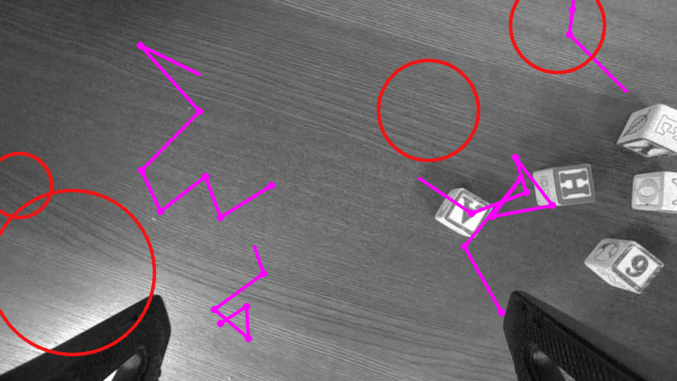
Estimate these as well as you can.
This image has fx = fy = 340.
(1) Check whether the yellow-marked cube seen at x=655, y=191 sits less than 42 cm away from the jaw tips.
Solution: Yes.
